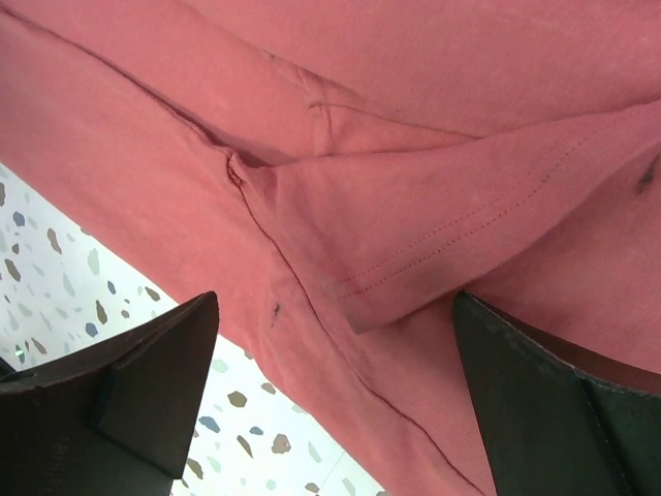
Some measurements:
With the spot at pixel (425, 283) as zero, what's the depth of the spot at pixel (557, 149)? -2.3 centimeters
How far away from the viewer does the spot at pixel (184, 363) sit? 11.7 centimeters
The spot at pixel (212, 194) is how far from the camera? 21.2 centimeters
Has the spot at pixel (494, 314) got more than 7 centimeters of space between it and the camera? yes
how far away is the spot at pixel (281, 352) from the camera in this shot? 19.4 centimeters
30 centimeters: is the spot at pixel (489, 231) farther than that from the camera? no
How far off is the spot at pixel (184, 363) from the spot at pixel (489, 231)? 10.6 centimeters
